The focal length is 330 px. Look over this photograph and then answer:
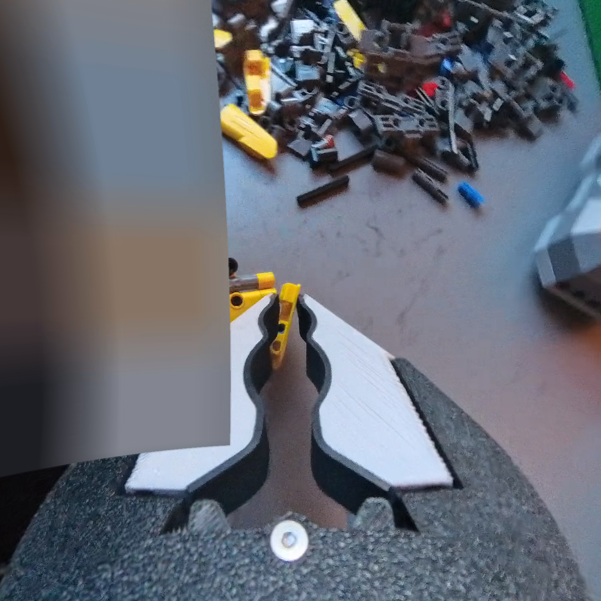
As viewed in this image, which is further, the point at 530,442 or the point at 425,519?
the point at 530,442

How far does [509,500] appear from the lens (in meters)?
0.06

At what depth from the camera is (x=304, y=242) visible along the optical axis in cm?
18.0

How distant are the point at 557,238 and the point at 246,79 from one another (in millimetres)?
177

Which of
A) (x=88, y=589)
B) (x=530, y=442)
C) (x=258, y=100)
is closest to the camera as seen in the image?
(x=88, y=589)

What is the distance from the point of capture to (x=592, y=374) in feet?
0.56

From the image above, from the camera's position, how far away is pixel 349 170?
19.2cm

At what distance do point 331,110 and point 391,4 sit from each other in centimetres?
6.8

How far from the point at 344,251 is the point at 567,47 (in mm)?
193

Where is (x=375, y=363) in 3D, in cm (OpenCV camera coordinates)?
(2.2, 1.9, 9.5)

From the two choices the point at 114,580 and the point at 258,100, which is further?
the point at 258,100

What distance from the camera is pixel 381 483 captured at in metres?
0.06

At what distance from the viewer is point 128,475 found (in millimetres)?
61

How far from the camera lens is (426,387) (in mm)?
87

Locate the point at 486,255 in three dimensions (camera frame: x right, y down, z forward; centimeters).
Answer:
(10.1, -2.3, 18.4)

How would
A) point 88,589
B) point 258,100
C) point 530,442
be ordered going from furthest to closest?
point 258,100 → point 530,442 → point 88,589

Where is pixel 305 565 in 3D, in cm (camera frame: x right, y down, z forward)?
(0.1, 4.1, 4.6)

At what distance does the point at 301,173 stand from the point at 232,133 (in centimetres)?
4.2

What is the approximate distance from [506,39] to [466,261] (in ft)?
0.43

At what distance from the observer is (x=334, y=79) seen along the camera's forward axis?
0.20m

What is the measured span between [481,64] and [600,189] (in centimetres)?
10.2

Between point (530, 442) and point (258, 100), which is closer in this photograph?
point (530, 442)

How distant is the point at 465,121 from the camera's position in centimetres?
19.2
